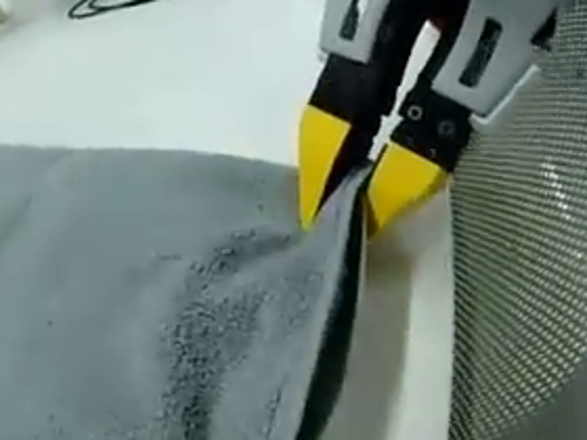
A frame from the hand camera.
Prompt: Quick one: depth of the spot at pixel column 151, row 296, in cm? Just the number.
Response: 15.8

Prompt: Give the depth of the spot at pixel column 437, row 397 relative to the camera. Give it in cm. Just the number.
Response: 14.3

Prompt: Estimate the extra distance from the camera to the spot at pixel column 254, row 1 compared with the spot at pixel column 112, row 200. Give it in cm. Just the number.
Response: 26.3

